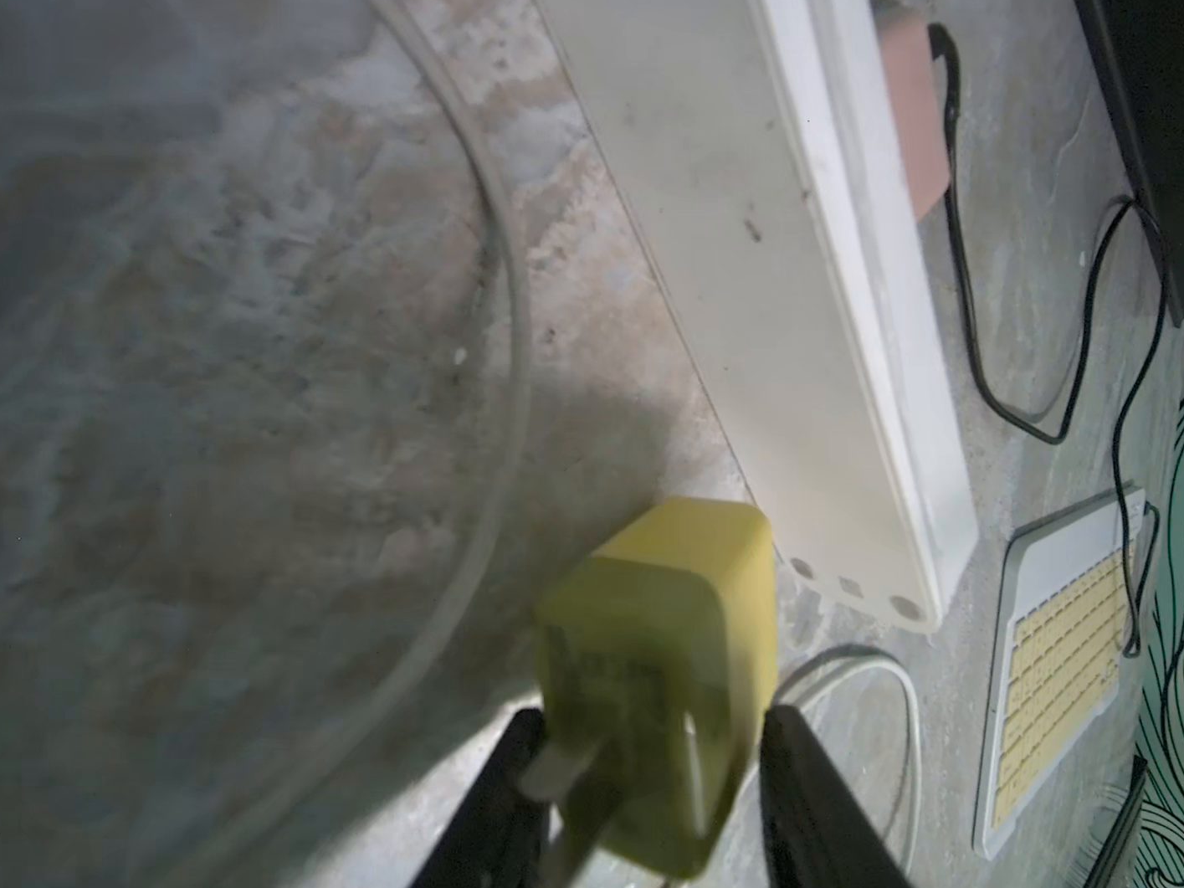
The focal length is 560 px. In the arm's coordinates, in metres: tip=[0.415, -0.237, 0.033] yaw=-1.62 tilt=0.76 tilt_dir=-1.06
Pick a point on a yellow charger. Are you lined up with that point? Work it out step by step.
Yellow charger: pixel (668, 597)
Going straight down, the gripper lands at: (654, 732)
Offset right in the picture ≈ -0.003 m
Offset up in the picture ≈ 0.025 m
Picture right, in the arm's axes = (cos(yaw), sin(yaw)) = (cos(-1.62), sin(-1.62)) = (-0.049, -0.999)
Picture up, in the arm's axes = (-sin(yaw), cos(yaw)) = (0.999, -0.049)
Move = offset right · picture right + offset up · picture up = -0.003 · (-0.049, -0.999) + 0.025 · (0.999, -0.049) = (0.025, 0.002) m
Target = tip + move = (0.415, -0.237) + (0.025, 0.002) = (0.440, -0.235) m
Distance to move = √(0.025² + 0.002²) = 0.025 m
Lined up (within 0.02 m)? 0.025 ≥ 0.02, so no
